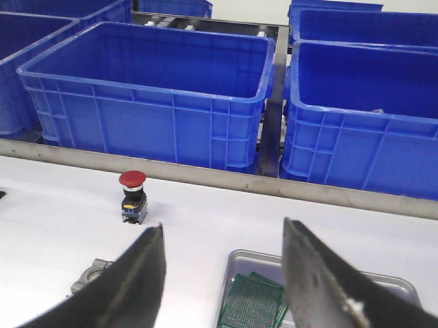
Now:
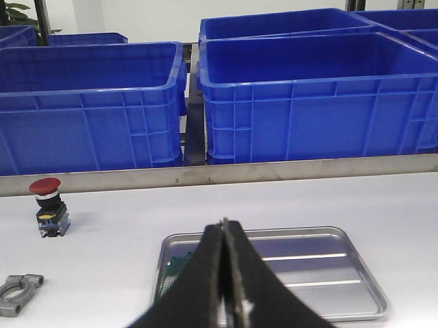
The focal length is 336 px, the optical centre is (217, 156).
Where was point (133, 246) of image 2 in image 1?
[201, 251]
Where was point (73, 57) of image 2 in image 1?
[166, 39]
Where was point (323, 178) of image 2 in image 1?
[398, 214]
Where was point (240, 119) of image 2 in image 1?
[323, 142]
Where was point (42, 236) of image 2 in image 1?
[123, 220]
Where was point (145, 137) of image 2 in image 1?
[224, 142]
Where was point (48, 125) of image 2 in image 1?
[140, 116]
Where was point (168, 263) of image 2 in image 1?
[233, 279]
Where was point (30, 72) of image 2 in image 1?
[125, 48]
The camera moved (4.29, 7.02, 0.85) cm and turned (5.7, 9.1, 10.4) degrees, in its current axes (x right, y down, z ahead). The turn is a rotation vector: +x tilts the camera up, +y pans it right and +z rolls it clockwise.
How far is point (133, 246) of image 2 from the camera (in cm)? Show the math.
Same point in image 1: (201, 251)
Lens distortion: small
Corrected for the turn = (201, 251) rotated by (-5.7, -9.1, -10.4) degrees = (167, 296)
Parallax in y = 296 - 246 = 50 px
Pixels from centre = 296 - 156 = 140 px
Depth = (focal length * move down - pixels from centre * move ahead) / parallax = (336 * 7.02 - 140 * 0.85) / 50 = (2358.72 - 119) / 50 = 2239.72 / 50 = 44.8 cm
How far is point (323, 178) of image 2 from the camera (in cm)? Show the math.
Same point in image 1: (398, 214)
Lens distortion: small
Corrected for the turn = (398, 214) rotated by (-5.7, -9.1, -10.4) degrees = (346, 216)
Parallax in y = 216 - 178 = 38 px
Pixels from centre = 216 - 156 = 60 px
Depth = (focal length * move down - pixels from centre * move ahead) / parallax = (336 * 7.02 - 60 * 0.85) / 38 = (2358.72 - 51) / 38 = 2307.72 / 38 = 60.7 cm
